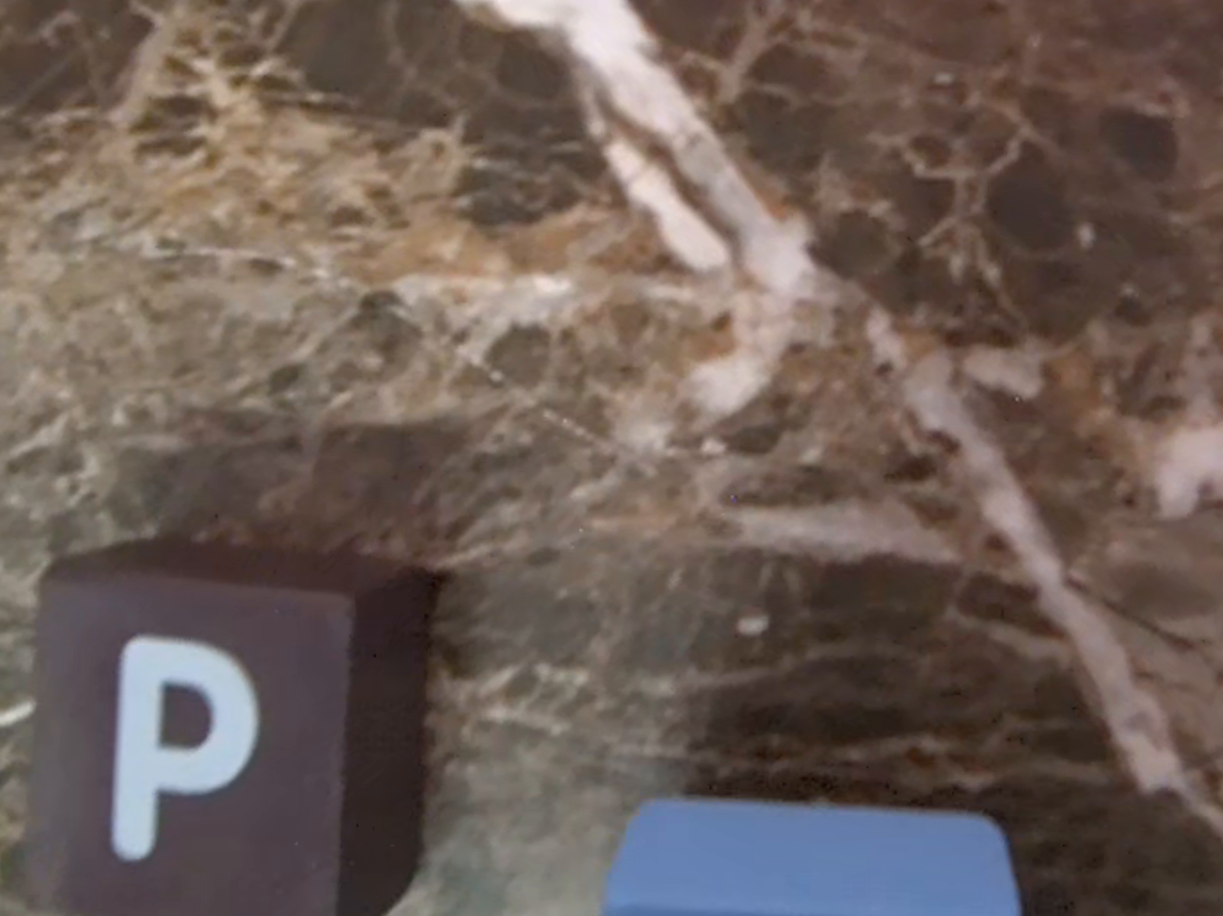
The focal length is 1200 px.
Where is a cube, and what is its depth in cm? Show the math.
Position in the image: (234, 670)
Edges: (33, 734), (425, 752)
Apparent size = √((425 - 33)² + (752 - 734)²) = 392 px
Actual size ≈ 3.3 cm
Distance = focal length · actual size / apparent size = 1200 · 3.3 / 392 = 10.1 cm
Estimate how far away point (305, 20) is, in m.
0.118
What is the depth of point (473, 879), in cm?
11.5
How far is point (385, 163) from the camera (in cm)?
11.7
